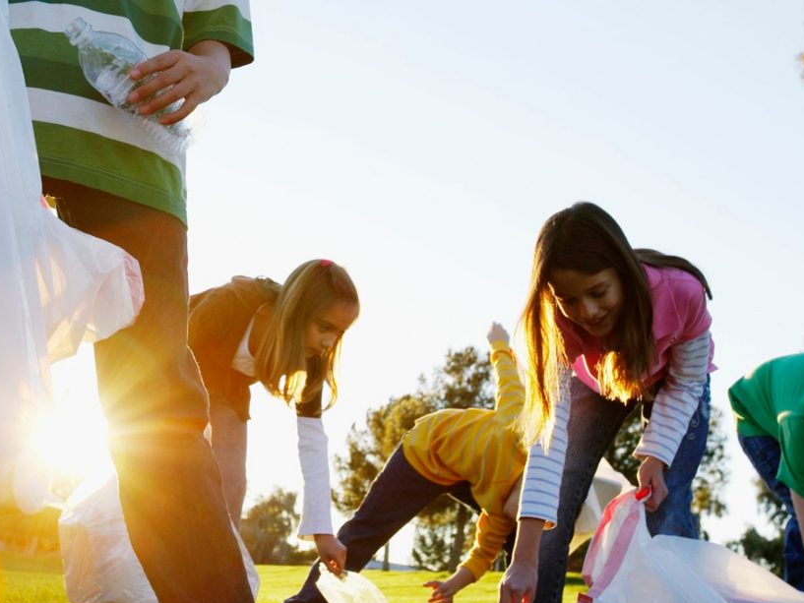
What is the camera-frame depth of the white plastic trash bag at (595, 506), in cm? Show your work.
Edge pixels: (627, 479), (568, 551)
Physical size across the view ≈ 36.9 cm
Size in the image = √((627 - 568)² + (551 - 479)²) = 93 px
Focal length ≈ 1020 px
Depth = focal length · physical size / size in the image = 1020 · 36.9 / 93 = 404.7 cm
